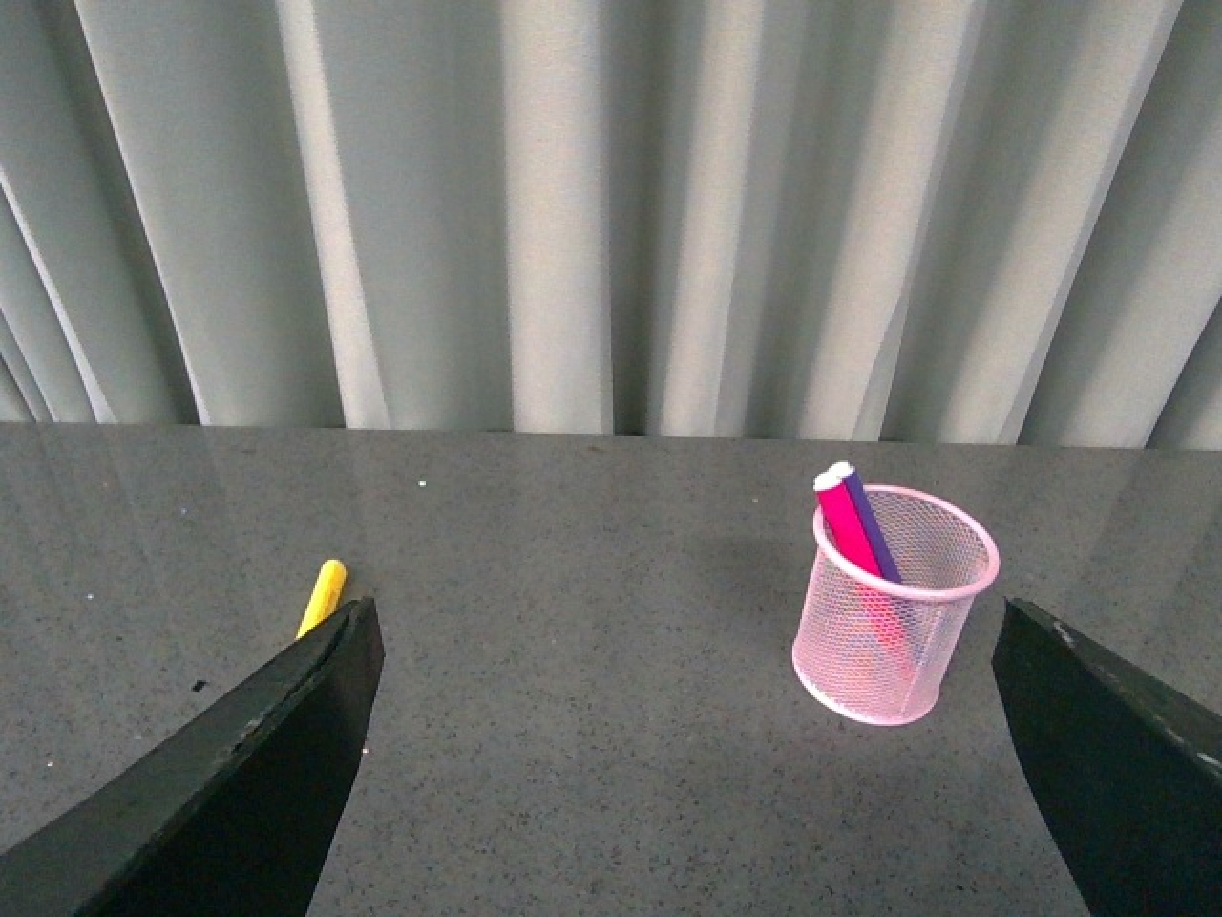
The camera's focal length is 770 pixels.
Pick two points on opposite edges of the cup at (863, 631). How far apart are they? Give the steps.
Physical span ≈ 12.6 cm
Endpoints: (828, 705), (929, 495)
Span in the image = √((929 - 828)² + (705 - 495)²) = 233 px
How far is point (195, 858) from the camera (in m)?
0.063
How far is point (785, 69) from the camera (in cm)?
52.2
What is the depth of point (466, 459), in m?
0.625
